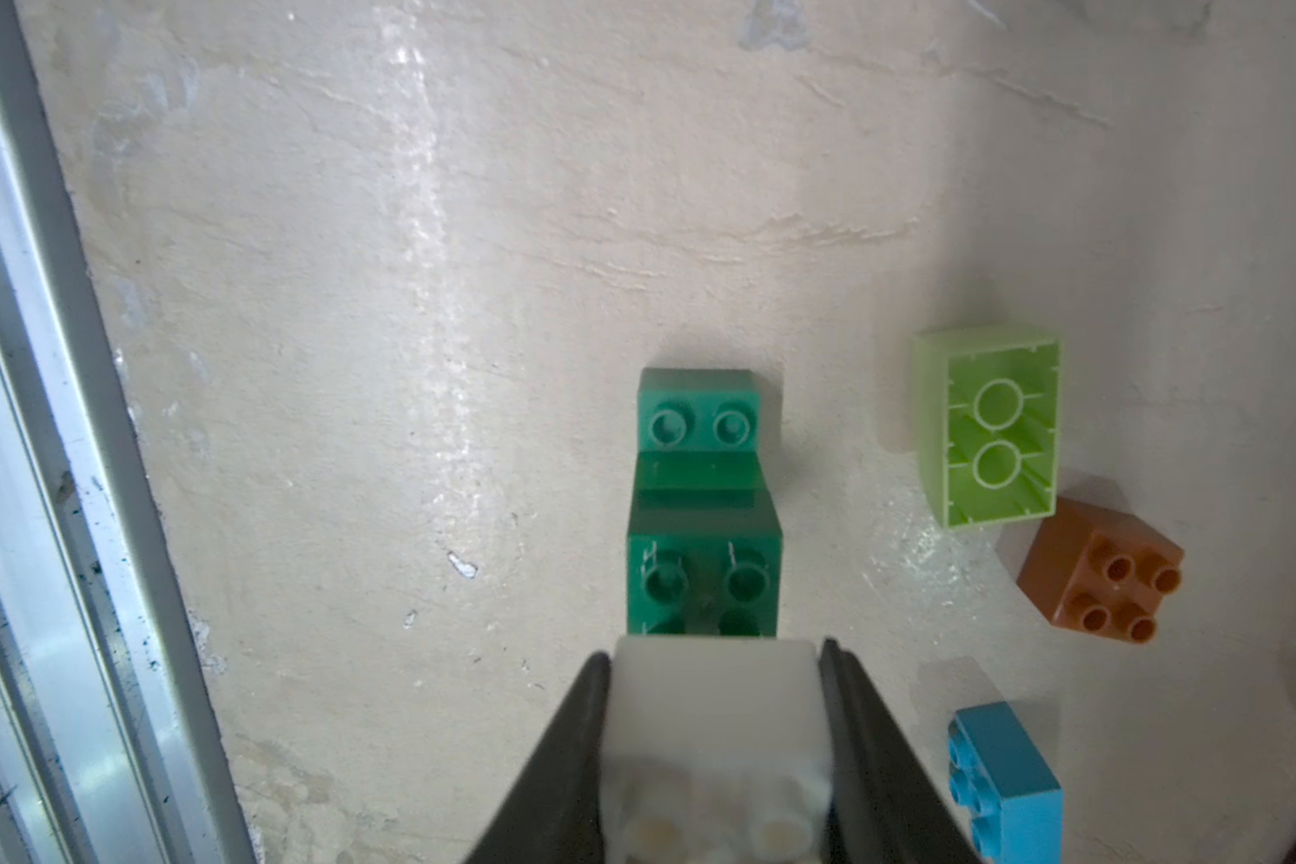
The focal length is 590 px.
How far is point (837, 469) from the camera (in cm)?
17.8
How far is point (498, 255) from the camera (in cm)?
15.5
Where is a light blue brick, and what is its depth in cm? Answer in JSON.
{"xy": [1007, 790], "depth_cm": 17.7}
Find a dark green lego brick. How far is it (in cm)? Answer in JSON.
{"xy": [700, 406], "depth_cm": 15.0}
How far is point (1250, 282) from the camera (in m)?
0.174
